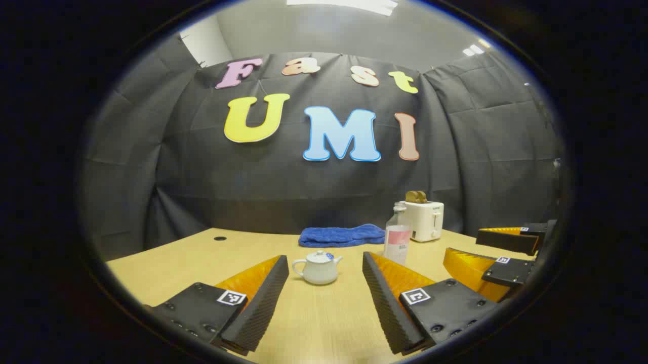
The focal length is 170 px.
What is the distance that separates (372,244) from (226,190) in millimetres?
707

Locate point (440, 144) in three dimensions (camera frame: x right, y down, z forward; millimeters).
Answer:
(708, -295, 768)

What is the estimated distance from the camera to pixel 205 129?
680 mm

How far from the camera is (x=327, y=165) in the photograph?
73.2 cm

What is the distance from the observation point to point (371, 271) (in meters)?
0.107

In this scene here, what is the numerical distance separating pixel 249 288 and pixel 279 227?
668mm

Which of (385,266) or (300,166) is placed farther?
(300,166)

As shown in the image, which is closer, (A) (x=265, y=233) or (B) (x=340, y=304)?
(B) (x=340, y=304)

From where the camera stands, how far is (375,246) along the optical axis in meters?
0.539

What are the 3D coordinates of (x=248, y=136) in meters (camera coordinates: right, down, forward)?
(-0.365, -0.279, 0.689)

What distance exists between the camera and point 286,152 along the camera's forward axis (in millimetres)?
721

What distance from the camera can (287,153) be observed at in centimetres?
72.2

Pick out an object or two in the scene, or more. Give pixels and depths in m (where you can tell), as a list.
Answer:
- wooden table [324, 328]
- teapot [318, 267]: 0.300 m

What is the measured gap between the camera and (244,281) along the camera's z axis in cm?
8.5

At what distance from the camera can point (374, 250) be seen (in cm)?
50.0

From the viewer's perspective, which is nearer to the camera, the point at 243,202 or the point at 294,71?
the point at 243,202

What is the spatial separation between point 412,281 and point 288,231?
694 mm

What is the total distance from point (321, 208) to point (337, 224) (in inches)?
4.57
